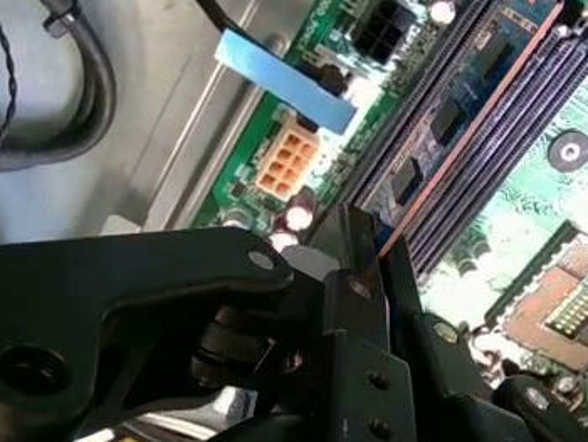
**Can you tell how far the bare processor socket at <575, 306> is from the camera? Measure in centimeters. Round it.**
21 cm.

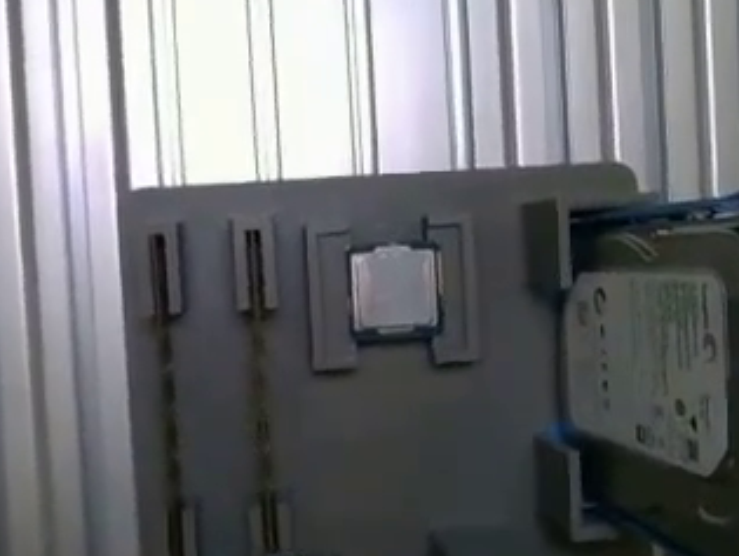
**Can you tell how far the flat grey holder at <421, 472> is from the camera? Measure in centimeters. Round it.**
38 cm.

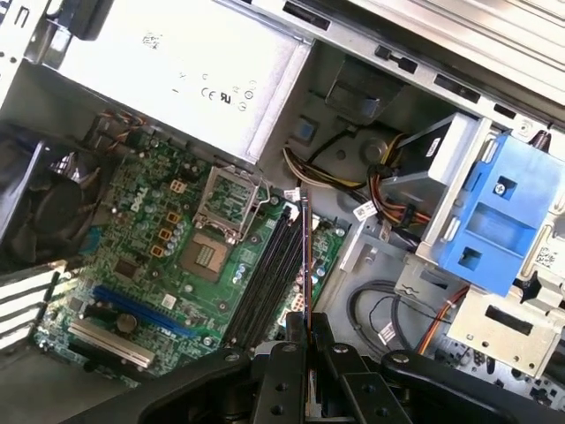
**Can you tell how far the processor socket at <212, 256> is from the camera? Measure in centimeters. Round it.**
35 cm.

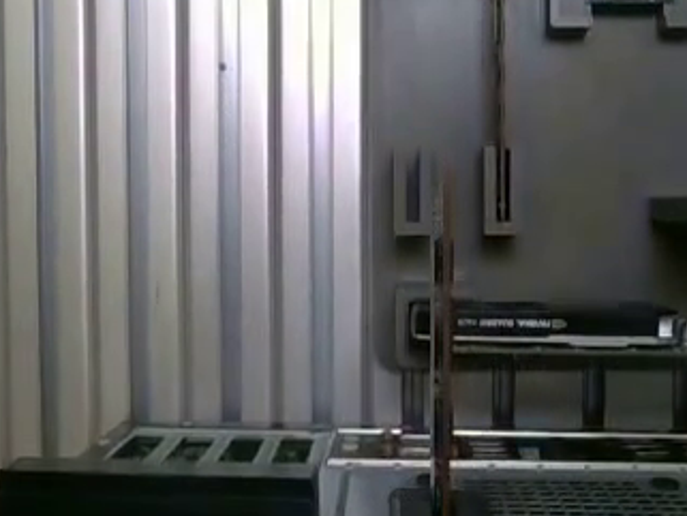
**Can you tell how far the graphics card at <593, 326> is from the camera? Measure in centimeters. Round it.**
28 cm.

